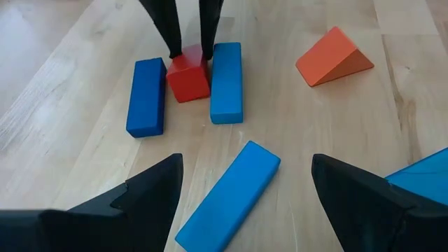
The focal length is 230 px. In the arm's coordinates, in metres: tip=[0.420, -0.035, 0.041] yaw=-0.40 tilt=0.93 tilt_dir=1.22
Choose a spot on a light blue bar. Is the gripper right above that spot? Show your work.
Light blue bar: at (227, 192)
Spot straight below the gripper: (245, 188)
Offset right in the image ≈ -0.011 m
Offset up in the image ≈ -0.002 m
Image right, in the arm's axes = (cos(yaw), sin(yaw)) = (cos(-0.40), sin(-0.40)) = (0.921, -0.389)
Image up, in the arm's axes = (-sin(yaw), cos(yaw)) = (0.389, 0.921)
Move = offset right × image right + offset up × image up = -0.011 × (0.921, -0.389) + (-0.002) × (0.389, 0.921) = (-0.011, 0.002) m
Target = tip + move = (0.420, -0.035) + (-0.011, 0.002) = (0.409, -0.033) m
Distance to move = √((-0.011)² + 0.002²) = 0.011 m
Lined up (within 0.02 m)? 0.011 < 0.02, so yes
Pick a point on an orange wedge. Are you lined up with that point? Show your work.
Orange wedge: at (335, 57)
Spot straight below the gripper: (245, 188)
Offset right in the image ≈ 0.073 m
Offset up in the image ≈ 0.097 m
Image right, in the arm's axes = (cos(yaw), sin(yaw)) = (cos(-0.40), sin(-0.40)) = (0.921, -0.389)
Image up, in the arm's axes = (-sin(yaw), cos(yaw)) = (0.389, 0.921)
Move = offset right × image right + offset up × image up = 0.073 × (0.921, -0.389) + 0.097 × (0.389, 0.921) = (0.105, 0.061) m
Target = tip + move = (0.420, -0.035) + (0.105, 0.061) = (0.525, 0.026) m
Distance to move = √(0.105² + 0.061²) = 0.121 m
Lined up (within 0.02 m)? 0.121 ≥ 0.02, so no
